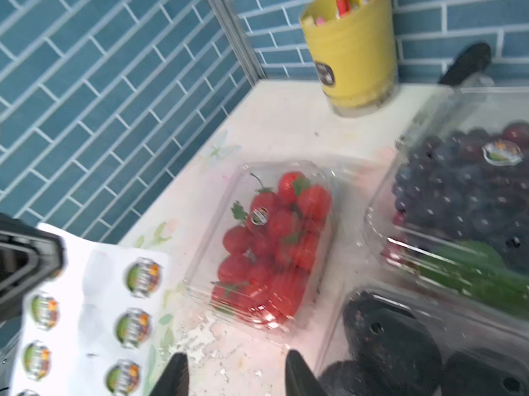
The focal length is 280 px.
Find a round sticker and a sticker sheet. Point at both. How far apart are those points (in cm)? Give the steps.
Round sticker: pixel (37, 353), depth: about 15.4 cm
Sticker sheet: pixel (89, 312), depth: about 14.8 cm
Difference in the image plane: about 4.1 cm
Depth difference = 15.4 - 14.8 = 0.6 cm
Straight-line distance = sqrt(difference in the image plane^2 + depth difference^2) = sqrt(4.1^2 + 0.6^2) = 4.1 cm
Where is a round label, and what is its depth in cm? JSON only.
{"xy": [501, 152], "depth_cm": 22.5}
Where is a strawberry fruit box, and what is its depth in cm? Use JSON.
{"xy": [258, 262], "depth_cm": 32.8}
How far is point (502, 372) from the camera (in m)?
0.17
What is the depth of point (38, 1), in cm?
47.3
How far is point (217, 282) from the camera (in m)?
0.34
